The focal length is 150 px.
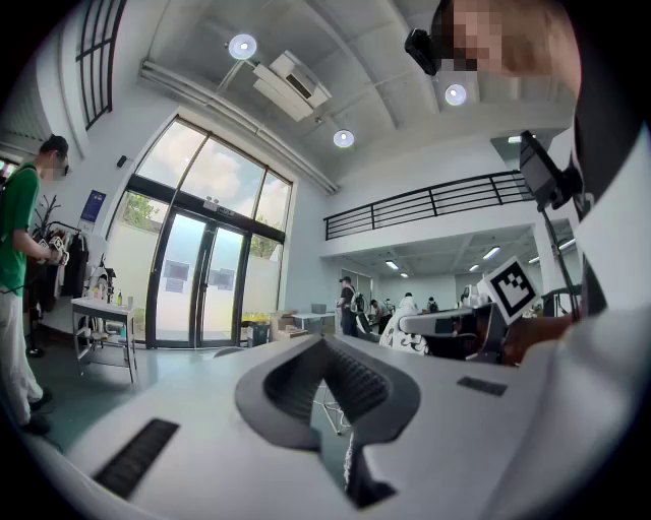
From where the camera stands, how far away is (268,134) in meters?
2.857

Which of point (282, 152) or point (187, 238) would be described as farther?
point (282, 152)

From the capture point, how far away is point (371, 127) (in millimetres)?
3480

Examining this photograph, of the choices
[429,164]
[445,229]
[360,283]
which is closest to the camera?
[445,229]

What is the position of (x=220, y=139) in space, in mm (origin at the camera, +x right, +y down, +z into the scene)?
(-2299, -2684, 2496)

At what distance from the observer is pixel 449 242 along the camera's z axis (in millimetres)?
3108

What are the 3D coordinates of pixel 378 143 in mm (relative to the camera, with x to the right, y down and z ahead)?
(1720, -3645, 3970)

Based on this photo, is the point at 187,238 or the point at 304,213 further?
the point at 304,213

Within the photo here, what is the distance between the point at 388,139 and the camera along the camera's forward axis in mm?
3785

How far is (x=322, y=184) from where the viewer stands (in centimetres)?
442.9

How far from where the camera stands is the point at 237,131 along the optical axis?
2552 mm

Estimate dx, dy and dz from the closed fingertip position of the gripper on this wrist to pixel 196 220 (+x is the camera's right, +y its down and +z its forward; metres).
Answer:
(-2.257, -0.749, 2.115)

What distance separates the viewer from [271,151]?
3.276 m

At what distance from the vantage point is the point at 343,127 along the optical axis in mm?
3565

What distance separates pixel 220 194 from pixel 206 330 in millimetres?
2584

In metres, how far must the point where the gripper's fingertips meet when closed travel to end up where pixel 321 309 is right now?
3.530

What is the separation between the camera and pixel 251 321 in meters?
2.659

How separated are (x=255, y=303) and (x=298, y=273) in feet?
3.865

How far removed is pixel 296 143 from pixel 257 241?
10.516 feet

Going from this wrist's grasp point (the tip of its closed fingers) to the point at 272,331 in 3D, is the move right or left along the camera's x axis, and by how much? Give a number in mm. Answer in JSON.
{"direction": "left", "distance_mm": 1000}

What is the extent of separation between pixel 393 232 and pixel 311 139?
3.699 metres

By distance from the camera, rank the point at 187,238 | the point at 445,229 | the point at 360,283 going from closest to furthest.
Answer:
the point at 187,238
the point at 445,229
the point at 360,283

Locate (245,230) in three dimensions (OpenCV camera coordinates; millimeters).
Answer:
(-1611, -620, 2940)

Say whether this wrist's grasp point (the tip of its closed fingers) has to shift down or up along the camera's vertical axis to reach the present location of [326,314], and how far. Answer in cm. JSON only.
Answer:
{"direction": "down", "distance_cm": 120.0}

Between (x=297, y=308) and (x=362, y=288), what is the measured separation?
3.749 metres

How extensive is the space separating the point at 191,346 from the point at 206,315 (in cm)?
60.6

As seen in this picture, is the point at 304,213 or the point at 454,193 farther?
the point at 304,213
